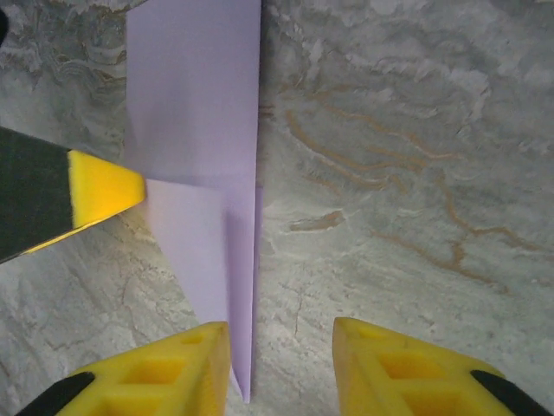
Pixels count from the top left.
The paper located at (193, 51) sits 150 mm from the gripper's fingertips.
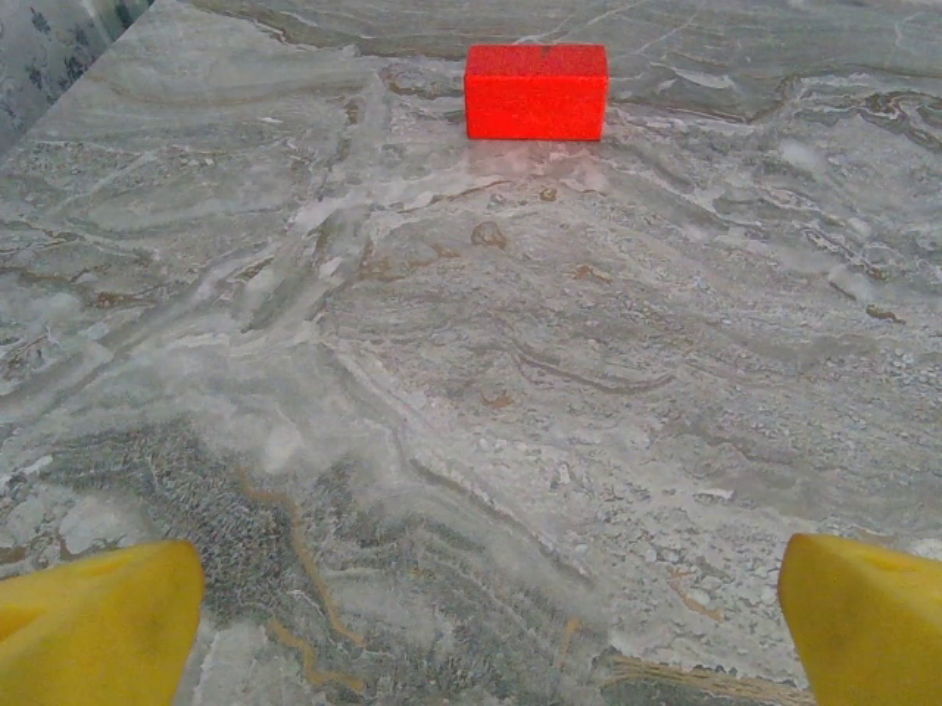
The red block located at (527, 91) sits 212 mm from the gripper's fingertips.
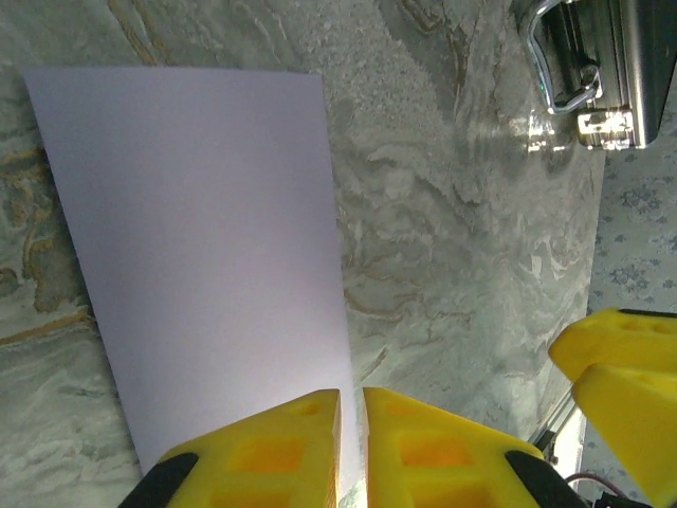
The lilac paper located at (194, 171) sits 85 mm from the gripper's fingertips.
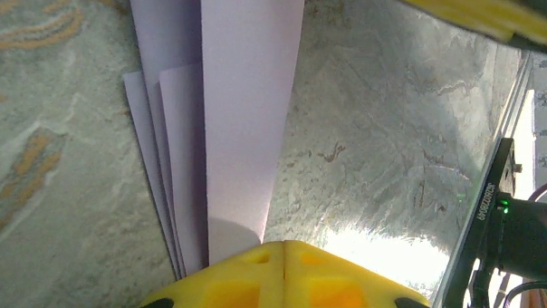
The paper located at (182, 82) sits 53 mm from the gripper's fingertips.
